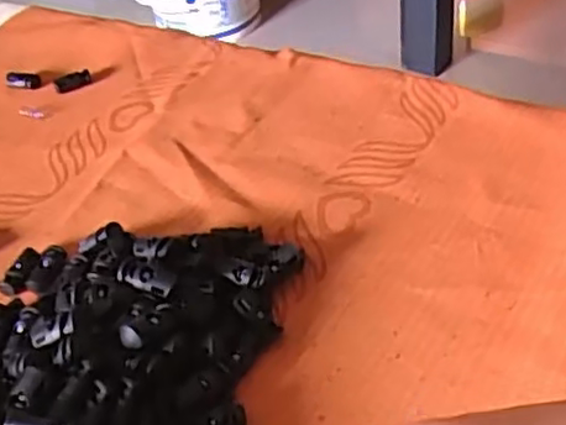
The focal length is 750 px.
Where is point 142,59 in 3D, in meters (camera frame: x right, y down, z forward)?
(-0.104, -0.114, 0.555)

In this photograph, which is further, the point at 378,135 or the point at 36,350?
the point at 378,135

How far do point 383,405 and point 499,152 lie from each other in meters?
0.186

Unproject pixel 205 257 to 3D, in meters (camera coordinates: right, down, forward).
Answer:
(-0.037, 0.022, 0.361)

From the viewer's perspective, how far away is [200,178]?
1.461ft

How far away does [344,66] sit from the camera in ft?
1.665

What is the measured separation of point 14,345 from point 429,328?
18.9 cm

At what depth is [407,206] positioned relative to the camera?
0.409 m

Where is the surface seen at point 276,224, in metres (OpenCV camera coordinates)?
(-0.004, 0.006, 0.406)

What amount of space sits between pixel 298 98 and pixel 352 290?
171mm

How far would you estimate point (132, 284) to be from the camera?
346 millimetres

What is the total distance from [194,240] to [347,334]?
0.088m

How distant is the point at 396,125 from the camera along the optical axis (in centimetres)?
46.6

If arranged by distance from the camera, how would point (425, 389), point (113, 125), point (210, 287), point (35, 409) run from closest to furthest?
1. point (35, 409)
2. point (425, 389)
3. point (210, 287)
4. point (113, 125)

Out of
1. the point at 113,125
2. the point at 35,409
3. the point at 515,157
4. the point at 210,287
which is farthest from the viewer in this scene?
the point at 113,125

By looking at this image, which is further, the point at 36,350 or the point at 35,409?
the point at 36,350

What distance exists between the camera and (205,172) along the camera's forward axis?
1.482ft

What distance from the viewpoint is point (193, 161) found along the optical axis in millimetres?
459

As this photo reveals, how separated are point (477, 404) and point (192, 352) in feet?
0.398

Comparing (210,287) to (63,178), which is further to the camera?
(63,178)

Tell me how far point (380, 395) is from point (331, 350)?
31 millimetres

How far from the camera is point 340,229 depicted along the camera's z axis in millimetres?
400

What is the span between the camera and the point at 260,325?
344 mm
